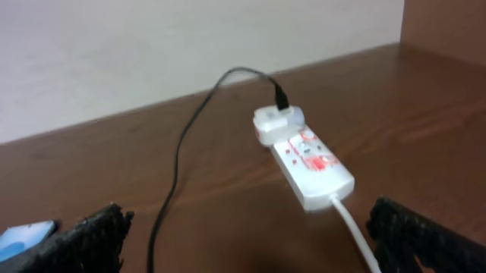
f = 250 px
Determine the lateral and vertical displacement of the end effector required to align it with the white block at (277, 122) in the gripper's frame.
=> 4.7 centimetres to the right, 5.0 centimetres down
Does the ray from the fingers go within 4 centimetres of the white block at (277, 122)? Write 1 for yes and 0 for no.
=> 0
